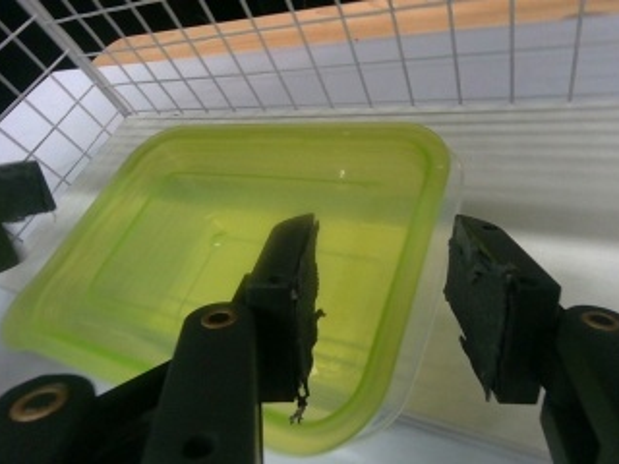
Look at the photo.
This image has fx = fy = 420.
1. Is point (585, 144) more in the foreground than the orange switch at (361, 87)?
orange switch not visible
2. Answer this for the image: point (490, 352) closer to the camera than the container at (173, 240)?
yep
